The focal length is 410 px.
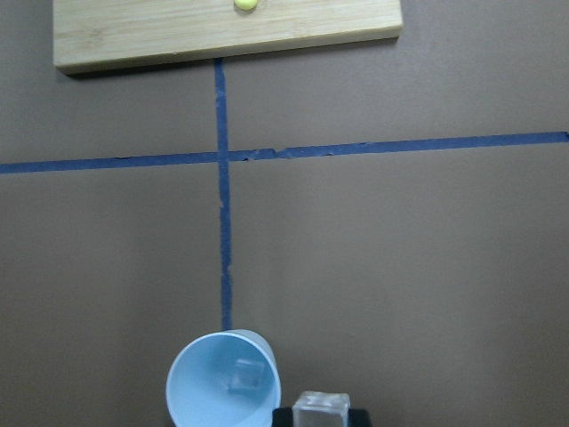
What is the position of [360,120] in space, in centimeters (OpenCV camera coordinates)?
(6.9, -8.5, 37.9)

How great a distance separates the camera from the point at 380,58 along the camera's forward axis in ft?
1.266

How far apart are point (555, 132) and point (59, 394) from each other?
0.501 metres

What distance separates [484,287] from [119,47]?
0.396 m

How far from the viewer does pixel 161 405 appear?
358 mm

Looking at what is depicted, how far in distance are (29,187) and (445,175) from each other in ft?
1.273

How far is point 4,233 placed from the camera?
38.7 centimetres

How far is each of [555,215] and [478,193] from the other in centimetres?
6.7

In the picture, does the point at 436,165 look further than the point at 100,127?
No

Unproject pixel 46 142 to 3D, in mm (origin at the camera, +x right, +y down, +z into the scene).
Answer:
(-230, -67, 396)

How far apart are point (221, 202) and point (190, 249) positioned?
51mm

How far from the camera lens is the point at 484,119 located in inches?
14.65

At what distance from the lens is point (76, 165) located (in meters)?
0.391

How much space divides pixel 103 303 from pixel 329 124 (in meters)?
0.264

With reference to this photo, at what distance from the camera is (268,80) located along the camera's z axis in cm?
39.0

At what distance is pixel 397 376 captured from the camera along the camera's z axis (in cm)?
34.9

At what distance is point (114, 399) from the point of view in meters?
0.361

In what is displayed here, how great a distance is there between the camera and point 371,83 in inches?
15.08

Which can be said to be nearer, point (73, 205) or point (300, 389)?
point (300, 389)

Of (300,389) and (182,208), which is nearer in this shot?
(300,389)

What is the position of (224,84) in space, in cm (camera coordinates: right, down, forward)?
(-5.8, -12.2, 39.2)
